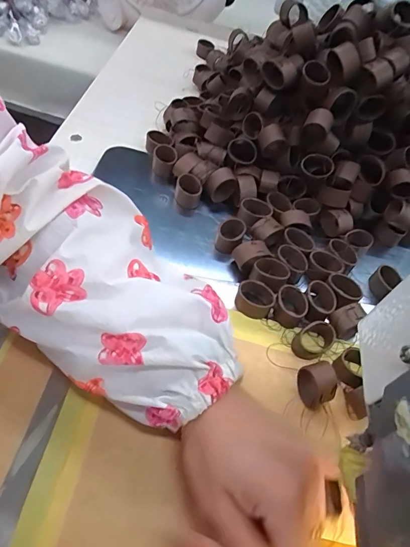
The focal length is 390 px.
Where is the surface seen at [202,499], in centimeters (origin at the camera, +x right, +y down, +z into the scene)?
(-0.1, 11.9, 20.2)

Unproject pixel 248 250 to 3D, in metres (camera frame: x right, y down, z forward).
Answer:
(0.038, -0.020, 0.340)

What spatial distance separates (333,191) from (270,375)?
202 millimetres

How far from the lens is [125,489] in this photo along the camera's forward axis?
9.10 inches

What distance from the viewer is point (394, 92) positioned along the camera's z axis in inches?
14.43

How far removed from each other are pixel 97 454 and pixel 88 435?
13 mm

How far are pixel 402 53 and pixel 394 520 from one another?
15.45 inches

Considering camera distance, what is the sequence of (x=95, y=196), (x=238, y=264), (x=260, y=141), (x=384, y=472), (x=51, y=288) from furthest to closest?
(x=260, y=141)
(x=238, y=264)
(x=95, y=196)
(x=51, y=288)
(x=384, y=472)

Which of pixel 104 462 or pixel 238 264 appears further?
pixel 238 264

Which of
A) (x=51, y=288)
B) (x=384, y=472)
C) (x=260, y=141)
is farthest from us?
(x=260, y=141)

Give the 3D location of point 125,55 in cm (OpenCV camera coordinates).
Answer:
(-13.1, -36.0, 63.6)

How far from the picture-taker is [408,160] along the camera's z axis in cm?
39.2

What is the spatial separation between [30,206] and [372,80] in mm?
317

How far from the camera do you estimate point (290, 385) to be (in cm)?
29.2

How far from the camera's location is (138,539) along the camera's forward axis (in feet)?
0.715

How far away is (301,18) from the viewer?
0.399 m

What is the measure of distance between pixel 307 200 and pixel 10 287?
0.950 ft

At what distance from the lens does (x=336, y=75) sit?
1.201 ft

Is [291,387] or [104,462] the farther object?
[291,387]

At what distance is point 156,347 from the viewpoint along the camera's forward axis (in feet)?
0.708

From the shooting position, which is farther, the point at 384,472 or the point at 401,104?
the point at 401,104

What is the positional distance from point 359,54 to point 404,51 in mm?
43

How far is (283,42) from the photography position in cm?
38.5
